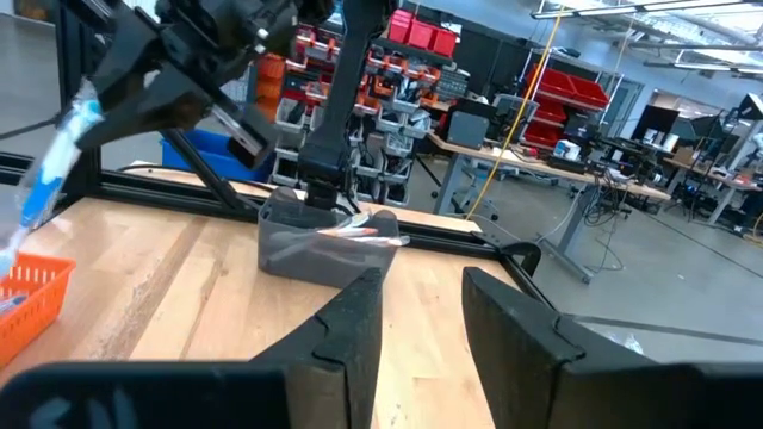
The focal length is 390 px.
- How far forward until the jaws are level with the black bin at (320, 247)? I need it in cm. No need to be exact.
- 38 cm more.
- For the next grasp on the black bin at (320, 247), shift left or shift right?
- Left, as far as I can tell.
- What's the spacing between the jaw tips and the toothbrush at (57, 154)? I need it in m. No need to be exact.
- I'd put it at 0.25 m.
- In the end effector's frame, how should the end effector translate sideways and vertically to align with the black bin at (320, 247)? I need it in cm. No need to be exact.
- Move the gripper 10 cm left and 17 cm down.
